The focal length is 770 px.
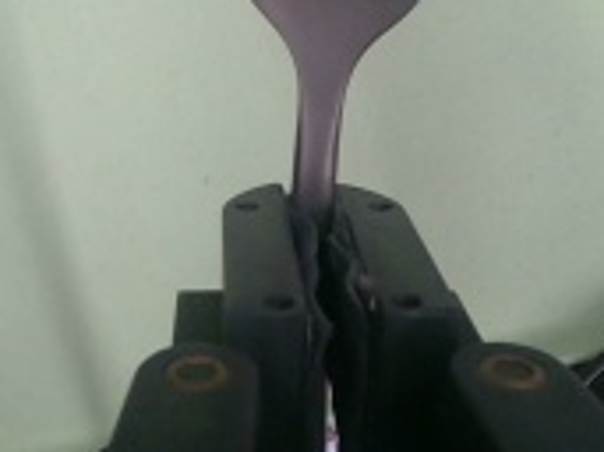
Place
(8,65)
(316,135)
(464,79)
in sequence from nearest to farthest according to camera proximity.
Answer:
1. (316,135)
2. (8,65)
3. (464,79)

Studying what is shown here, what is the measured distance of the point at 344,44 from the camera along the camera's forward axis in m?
0.101

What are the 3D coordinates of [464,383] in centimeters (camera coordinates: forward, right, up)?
(7.1, 1.4, -1.4)

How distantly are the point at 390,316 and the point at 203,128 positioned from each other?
5.56 inches

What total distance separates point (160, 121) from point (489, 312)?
0.108 meters

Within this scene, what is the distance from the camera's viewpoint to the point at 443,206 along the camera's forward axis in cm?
22.2

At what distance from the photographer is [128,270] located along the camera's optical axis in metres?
0.208

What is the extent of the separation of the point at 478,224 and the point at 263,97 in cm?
7.1

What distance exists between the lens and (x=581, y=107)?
226mm

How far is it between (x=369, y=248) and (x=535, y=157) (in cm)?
14.8

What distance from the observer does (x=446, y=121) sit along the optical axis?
8.70 inches

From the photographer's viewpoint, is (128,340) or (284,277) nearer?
(284,277)

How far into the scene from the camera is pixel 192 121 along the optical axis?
20.9 centimetres

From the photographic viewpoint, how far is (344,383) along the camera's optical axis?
86 mm

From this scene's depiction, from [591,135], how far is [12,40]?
165 mm

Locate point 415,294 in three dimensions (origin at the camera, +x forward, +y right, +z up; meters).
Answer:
(0.082, 0.012, -0.007)

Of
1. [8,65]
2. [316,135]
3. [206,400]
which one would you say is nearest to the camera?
[206,400]

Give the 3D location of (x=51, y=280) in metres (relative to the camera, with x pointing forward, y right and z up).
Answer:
(0.205, -0.068, -0.015)

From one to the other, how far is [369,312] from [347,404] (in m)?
0.011

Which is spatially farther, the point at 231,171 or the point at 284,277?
the point at 231,171

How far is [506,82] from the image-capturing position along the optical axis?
0.731 ft

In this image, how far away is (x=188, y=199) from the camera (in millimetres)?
210
